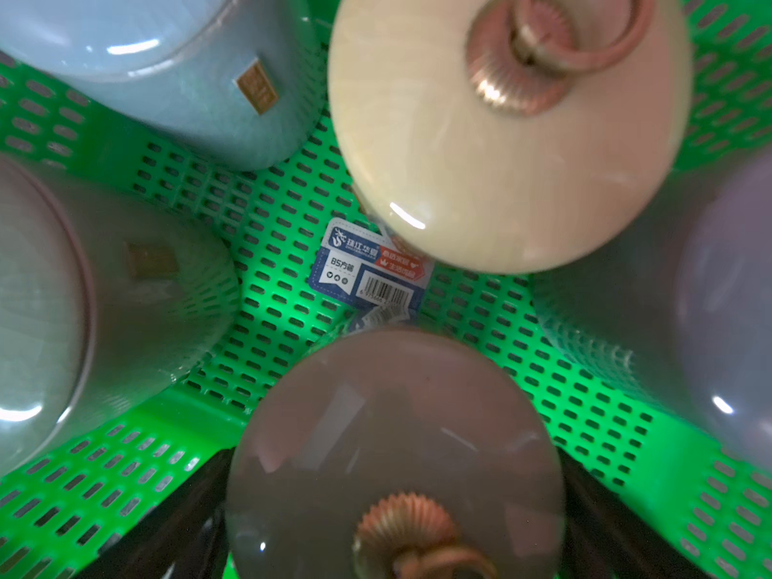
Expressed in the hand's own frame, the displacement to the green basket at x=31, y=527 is 112 millimetres left, 22 millimetres down and 4 millimetres back.
